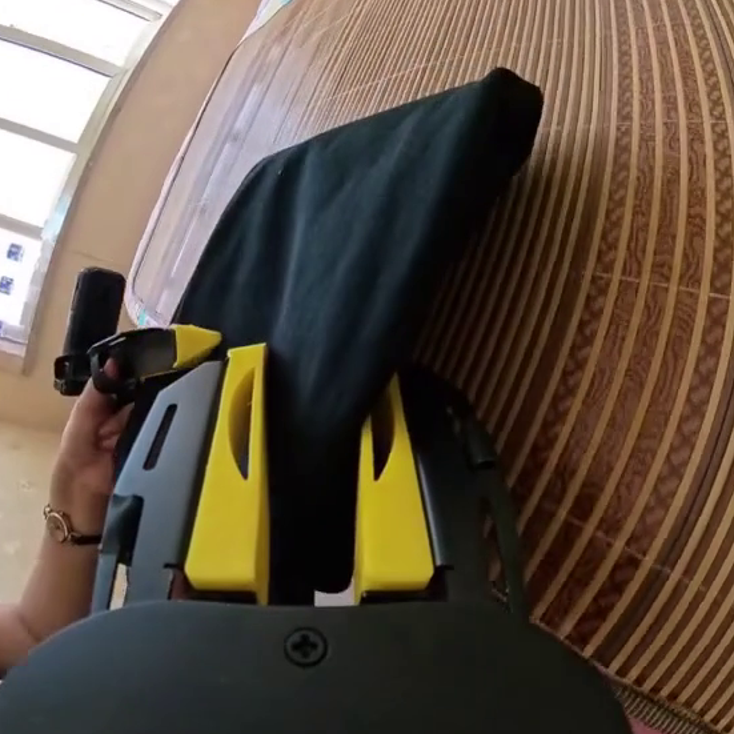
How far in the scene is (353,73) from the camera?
12.23 inches

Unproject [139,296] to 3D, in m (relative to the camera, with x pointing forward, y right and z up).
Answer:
(0.780, -0.545, 0.172)

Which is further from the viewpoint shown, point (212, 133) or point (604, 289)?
point (212, 133)

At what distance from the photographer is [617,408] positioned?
125 mm

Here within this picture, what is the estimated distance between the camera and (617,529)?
0.371 ft

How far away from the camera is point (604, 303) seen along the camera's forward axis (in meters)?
0.136

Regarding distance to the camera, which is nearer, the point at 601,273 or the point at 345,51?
the point at 601,273

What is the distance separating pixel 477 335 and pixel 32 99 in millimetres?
1929

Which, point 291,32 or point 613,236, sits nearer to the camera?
point 613,236

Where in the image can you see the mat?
[705, 239]

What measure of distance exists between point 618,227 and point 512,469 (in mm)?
111

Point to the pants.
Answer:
[359,227]

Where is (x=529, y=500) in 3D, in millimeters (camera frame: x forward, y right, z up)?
(139, 66, -52)

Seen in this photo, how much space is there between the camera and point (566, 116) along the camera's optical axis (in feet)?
0.515

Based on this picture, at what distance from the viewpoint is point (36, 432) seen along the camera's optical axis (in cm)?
121.5

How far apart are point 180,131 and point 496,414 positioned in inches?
64.51

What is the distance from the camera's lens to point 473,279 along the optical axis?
0.598 ft

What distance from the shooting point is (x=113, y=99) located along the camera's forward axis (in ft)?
3.362

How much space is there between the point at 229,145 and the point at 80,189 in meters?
1.038
